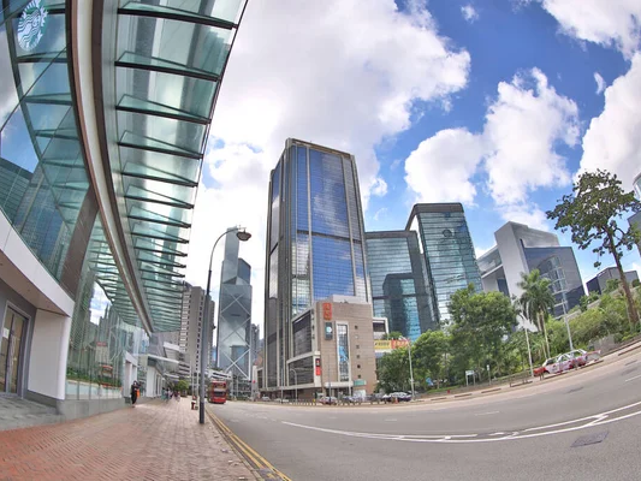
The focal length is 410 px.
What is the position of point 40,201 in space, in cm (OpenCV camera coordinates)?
(-630, -88, 912)

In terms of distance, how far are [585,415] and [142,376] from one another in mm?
51002

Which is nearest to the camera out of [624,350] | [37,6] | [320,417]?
[37,6]

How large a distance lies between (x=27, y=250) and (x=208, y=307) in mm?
10581

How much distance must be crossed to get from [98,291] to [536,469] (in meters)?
17.2

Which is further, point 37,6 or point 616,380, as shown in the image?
point 616,380

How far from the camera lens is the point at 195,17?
24.5ft

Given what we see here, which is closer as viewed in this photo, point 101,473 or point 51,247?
point 101,473

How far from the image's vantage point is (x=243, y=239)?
1793 centimetres

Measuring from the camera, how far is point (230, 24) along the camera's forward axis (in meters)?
7.49

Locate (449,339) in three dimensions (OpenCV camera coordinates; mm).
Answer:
(18314, 14134, 57871)

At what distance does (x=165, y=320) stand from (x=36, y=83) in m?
33.3

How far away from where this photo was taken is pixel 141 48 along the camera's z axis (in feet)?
27.9

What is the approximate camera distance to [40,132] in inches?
300

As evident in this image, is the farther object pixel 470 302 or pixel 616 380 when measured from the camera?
pixel 470 302

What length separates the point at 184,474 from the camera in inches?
260

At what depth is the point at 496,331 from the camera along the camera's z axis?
5329cm

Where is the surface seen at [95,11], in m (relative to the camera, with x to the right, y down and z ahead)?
(-4.02, -4.09, 7.26)

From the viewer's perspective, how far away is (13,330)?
37.8 ft

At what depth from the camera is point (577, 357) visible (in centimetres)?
3006

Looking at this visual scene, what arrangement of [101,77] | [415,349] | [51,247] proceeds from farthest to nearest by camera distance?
[415,349] > [51,247] > [101,77]

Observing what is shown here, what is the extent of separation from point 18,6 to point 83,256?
34.0 feet

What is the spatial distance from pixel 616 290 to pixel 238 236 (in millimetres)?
81340
